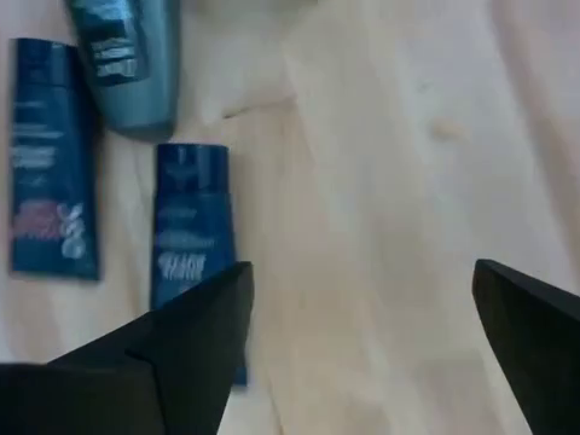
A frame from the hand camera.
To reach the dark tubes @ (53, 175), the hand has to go left.
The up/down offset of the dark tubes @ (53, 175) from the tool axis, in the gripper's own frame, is 1.5cm up.
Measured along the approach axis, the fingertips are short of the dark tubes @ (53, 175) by 6.0cm.
